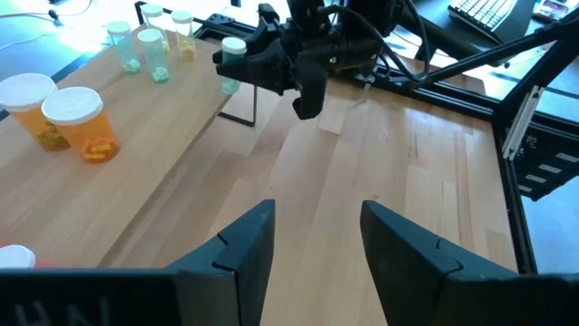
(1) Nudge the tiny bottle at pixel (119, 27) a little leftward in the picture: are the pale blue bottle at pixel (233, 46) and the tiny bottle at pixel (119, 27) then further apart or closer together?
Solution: further apart
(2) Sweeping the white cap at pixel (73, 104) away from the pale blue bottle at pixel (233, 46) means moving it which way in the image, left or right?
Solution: left
